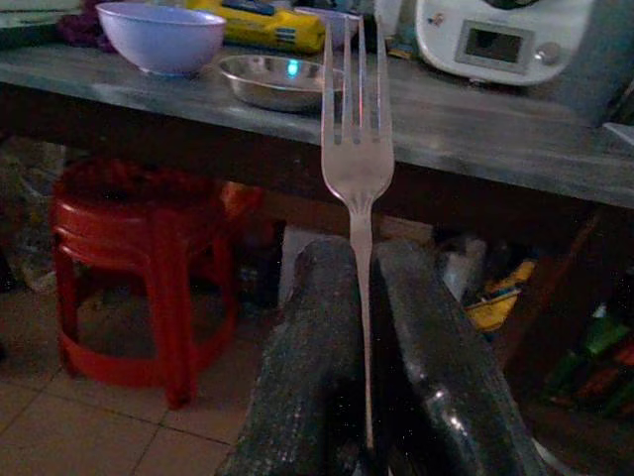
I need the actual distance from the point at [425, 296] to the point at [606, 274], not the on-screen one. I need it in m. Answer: approximately 0.483 metres
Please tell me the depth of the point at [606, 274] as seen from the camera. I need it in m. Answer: approximately 0.446 metres
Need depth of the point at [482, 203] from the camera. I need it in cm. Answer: approximately 42.3 centimetres
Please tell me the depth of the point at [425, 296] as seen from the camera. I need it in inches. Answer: approximately 2.7 inches
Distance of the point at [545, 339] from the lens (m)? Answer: approximately 0.518 metres
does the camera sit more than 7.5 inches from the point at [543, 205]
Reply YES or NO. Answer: YES
